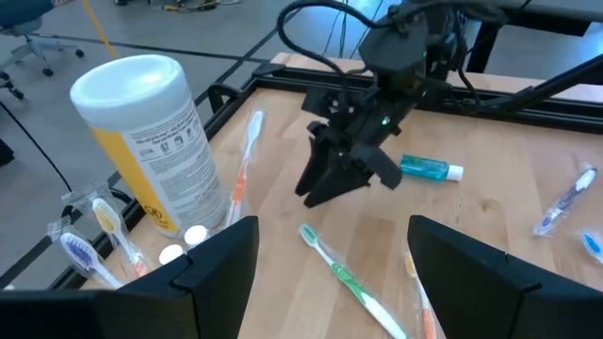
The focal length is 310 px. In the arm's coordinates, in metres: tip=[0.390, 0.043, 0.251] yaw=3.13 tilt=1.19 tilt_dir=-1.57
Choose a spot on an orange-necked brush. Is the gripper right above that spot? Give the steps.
Orange-necked brush: at (243, 174)
Spot straight below the gripper: below the picture
Gap right in the picture ≈ -0.084 m
Gap up in the picture ≈ 0.186 m
Picture right, in the arm's axes = (cos(yaw), sin(yaw)) = (cos(3.13), sin(3.13)) = (-1.000, 0.012)
Picture up, in the arm's axes = (-sin(yaw), cos(yaw)) = (-0.012, -1.000)
Move = gap right · picture right + gap up · picture up = -0.084 · (-1.000, 0.012) + 0.186 · (-0.012, -1.000) = (0.082, -0.187) m
Target = tip + move = (0.390, 0.043) + (0.082, -0.187) = (0.472, -0.144) m
Length of the move = √(0.082² + (-0.187)²) = 0.204 m
Lined up (within 0.02 m)? 0.204 ≥ 0.02, so no
